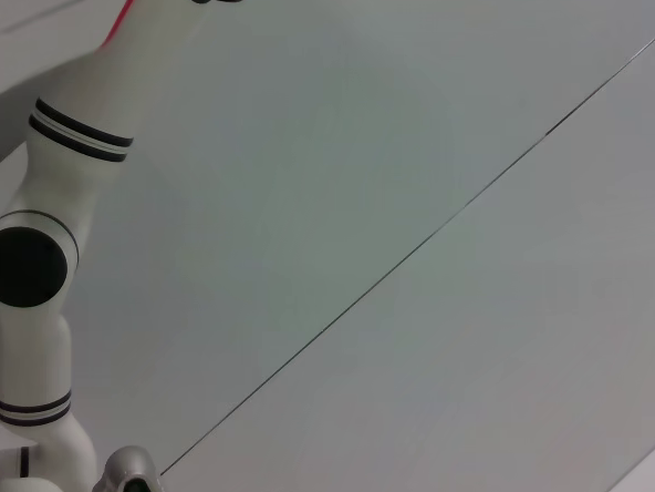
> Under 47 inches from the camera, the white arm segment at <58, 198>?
yep
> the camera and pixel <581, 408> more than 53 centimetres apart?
yep
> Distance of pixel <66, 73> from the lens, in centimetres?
around 45.7 centimetres
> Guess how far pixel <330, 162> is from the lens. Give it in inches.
around 31.2 inches
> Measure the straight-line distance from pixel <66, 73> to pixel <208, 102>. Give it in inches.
around 12.8 inches
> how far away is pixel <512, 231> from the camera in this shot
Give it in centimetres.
around 81.1 centimetres
